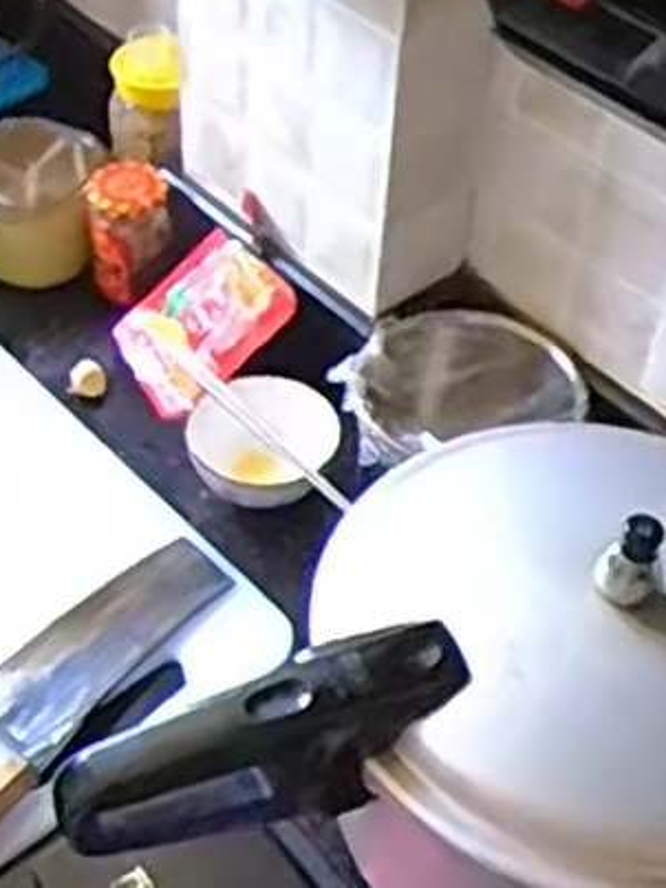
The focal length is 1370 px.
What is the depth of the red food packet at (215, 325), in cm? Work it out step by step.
Endpoints: (139, 386), (266, 262)
Real size ≈ 14.1 cm
Size in pixels = √((266 − 139)² + (386 − 262)²) = 177 px
Depth = focal length × real size / size in pixels = 1370 × 14.1 / 177 = 109.1 cm
